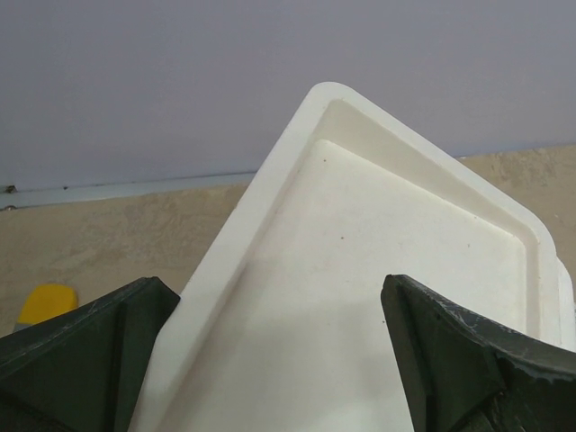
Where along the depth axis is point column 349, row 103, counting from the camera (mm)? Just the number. 240
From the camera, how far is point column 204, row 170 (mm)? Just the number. 535
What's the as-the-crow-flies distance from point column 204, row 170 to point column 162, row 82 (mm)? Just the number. 151
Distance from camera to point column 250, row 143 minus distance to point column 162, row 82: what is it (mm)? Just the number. 111
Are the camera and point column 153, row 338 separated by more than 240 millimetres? no
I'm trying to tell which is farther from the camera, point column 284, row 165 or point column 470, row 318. point column 284, row 165
